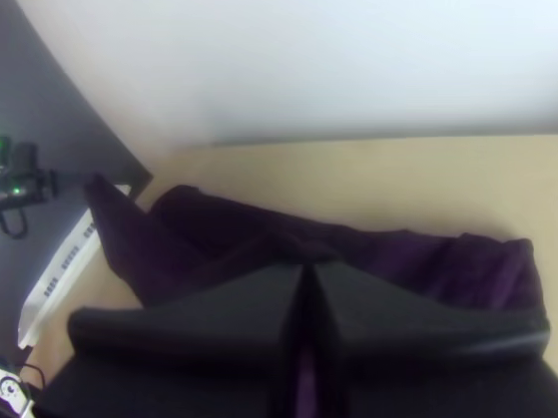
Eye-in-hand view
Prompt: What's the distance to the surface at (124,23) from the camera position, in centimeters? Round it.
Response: Roughly 76 centimeters from the viewpoint.

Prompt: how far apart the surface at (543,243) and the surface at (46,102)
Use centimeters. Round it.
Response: It's about 185 centimeters.

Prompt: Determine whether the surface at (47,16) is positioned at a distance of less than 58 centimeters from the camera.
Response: no

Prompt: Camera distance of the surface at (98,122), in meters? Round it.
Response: I'd estimate 1.57 meters.

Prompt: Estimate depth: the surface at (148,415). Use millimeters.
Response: That's 34 millimeters.

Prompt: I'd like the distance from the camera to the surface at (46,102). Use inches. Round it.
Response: 53 inches or so.

